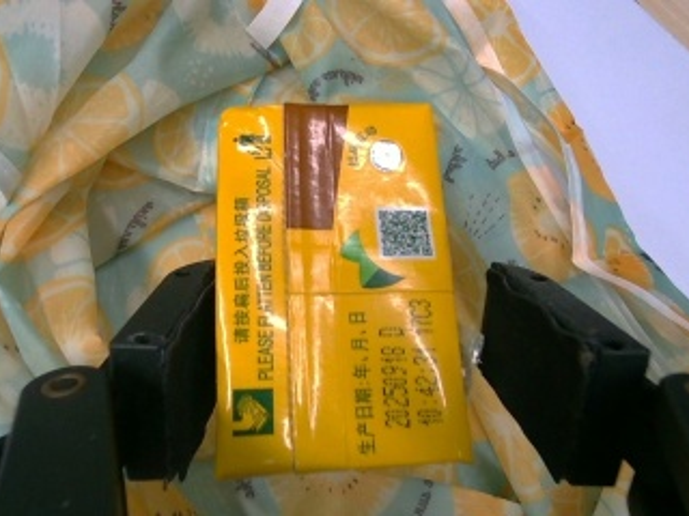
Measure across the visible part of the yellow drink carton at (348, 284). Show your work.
Real span ≈ 4.3 cm
Endpoints: (215, 293), (453, 277)
Apparent span = √((453 - 215)² + (293 - 277)²) = 239 px
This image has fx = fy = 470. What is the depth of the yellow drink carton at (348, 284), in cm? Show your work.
Distance from the camera = focal length × real span / apparent span = 470 × 4.3 / 239 = 8.5 cm
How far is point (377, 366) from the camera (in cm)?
8.1
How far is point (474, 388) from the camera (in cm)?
17.1
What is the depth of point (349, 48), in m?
0.174
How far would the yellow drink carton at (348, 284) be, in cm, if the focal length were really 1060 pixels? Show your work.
Distance from the camera = focal length × real span / apparent span = 1060 × 4.3 / 239 = 19.1 cm
